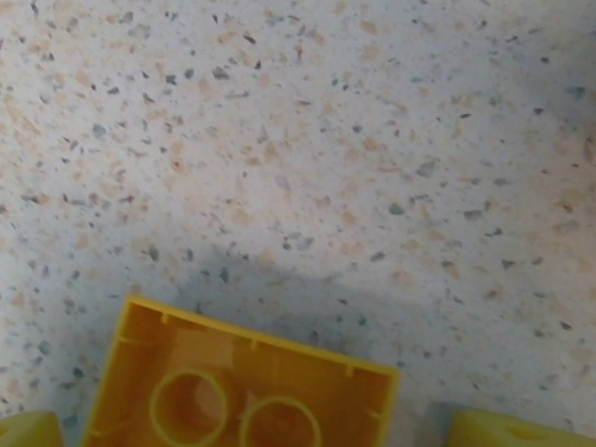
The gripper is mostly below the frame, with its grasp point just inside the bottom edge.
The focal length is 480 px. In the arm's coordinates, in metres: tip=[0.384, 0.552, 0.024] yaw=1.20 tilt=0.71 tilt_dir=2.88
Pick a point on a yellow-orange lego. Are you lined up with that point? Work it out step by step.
Yellow-orange lego: pixel (248, 432)
Spot straight below the gripper: (253, 435)
Error right in the image ≈ 0.002 m
Error up in the image ≈ 0.002 m
Image right, in the arm's axes = (cos(yaw), sin(yaw)) = (cos(1.20), sin(1.20)) = (0.362, 0.932)
Image up, in the arm's axes = (-sin(yaw), cos(yaw)) = (-0.932, 0.362)
Move = error right · image right + error up · image up = 0.002 · (0.362, 0.932) + 0.002 · (-0.932, 0.362) = (-0.001, 0.003) m
Goal = tip + move = (0.384, 0.552) + (-0.001, 0.003) = (0.383, 0.555) m
Distance to move = √((-0.001)² + 0.003²) = 0.003 m
Lined up (within 0.02 m)? 0.003 < 0.02, so yes
